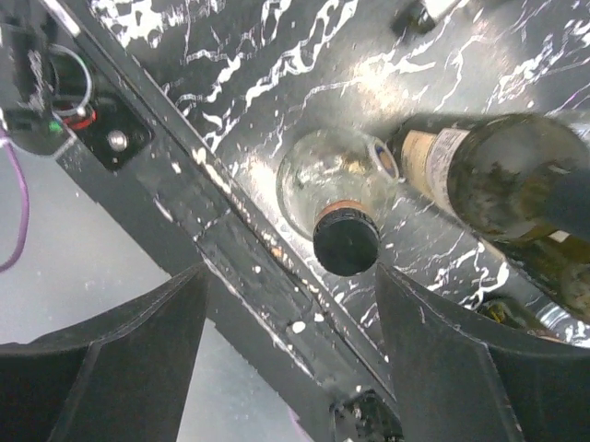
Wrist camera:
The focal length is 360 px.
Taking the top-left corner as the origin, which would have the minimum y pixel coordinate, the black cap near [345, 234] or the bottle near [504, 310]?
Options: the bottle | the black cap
the black cap
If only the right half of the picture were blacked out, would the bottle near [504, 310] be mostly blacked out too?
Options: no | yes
yes
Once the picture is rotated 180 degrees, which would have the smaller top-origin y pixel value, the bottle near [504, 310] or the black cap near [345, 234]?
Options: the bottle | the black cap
the bottle
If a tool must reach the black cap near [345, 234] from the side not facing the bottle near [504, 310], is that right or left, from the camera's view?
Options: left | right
left
